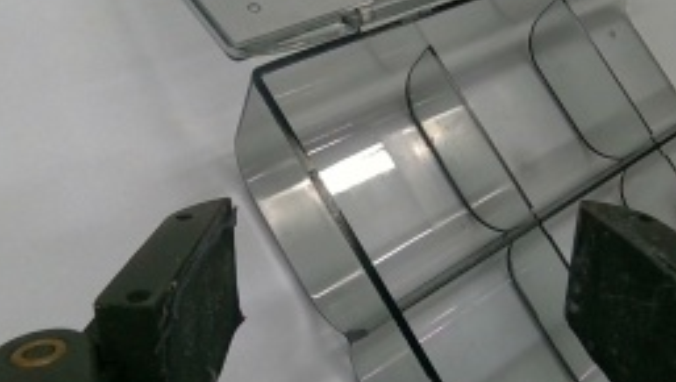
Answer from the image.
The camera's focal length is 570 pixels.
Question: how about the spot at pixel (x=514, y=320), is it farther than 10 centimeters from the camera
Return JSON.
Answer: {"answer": true}

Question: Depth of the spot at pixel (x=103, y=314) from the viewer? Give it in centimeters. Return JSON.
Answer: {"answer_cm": 6.7}

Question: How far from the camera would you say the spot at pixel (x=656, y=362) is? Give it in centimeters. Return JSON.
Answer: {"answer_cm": 7.6}

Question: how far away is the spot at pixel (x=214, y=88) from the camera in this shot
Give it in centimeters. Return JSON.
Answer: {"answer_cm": 16.3}

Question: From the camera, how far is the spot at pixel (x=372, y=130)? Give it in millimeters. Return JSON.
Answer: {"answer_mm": 173}

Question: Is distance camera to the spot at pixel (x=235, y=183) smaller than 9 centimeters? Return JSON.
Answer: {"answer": false}

